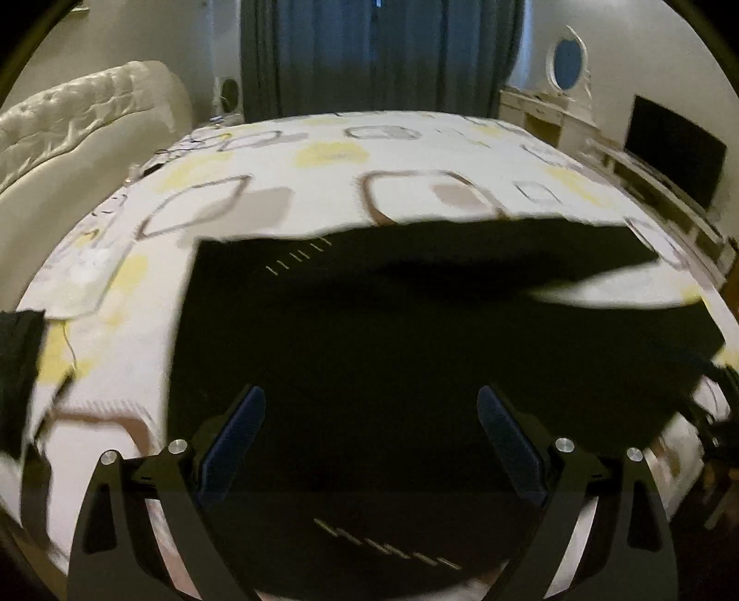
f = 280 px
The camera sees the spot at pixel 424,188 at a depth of 492 mm.
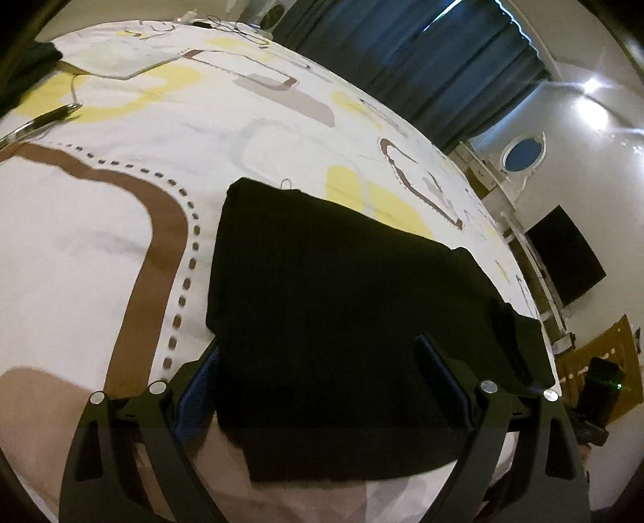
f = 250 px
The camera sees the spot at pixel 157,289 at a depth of 94 mm.
